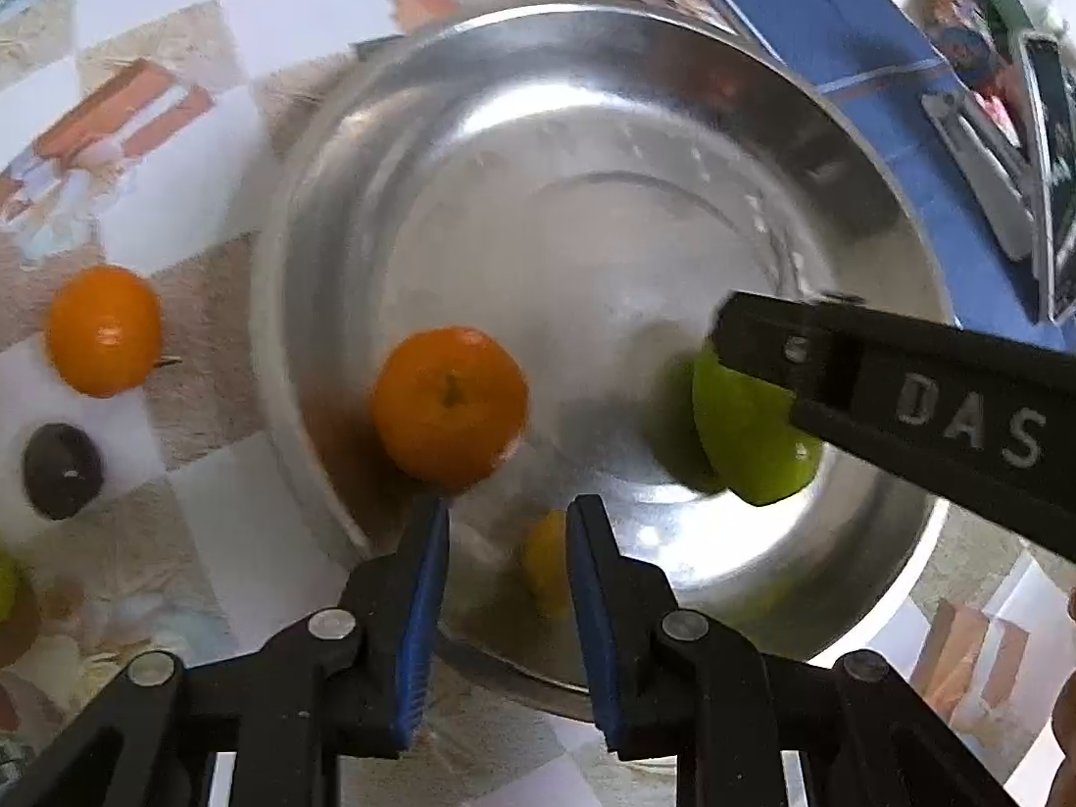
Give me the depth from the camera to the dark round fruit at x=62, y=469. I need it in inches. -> 5.0 inches.
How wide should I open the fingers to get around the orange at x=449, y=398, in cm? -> 3.7 centimetres.
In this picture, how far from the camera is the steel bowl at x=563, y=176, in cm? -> 20.2 centimetres.
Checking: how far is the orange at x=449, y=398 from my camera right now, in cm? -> 13.9 centimetres.
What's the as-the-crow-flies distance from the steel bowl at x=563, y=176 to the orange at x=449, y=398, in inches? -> 4.0 inches.
